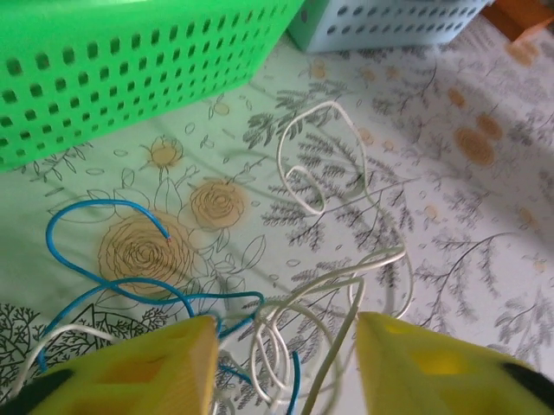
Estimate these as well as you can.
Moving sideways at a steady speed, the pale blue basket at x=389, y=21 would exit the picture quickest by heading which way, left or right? right
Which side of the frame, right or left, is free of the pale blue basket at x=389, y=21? left
